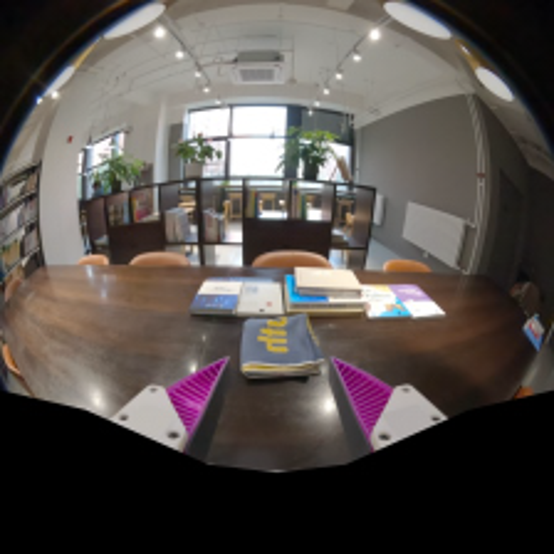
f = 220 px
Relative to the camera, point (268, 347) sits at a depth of 0.50 m.
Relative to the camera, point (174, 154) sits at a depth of 5.08 m.
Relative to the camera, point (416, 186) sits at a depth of 2.95 m.
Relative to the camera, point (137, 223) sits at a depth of 1.70 m.
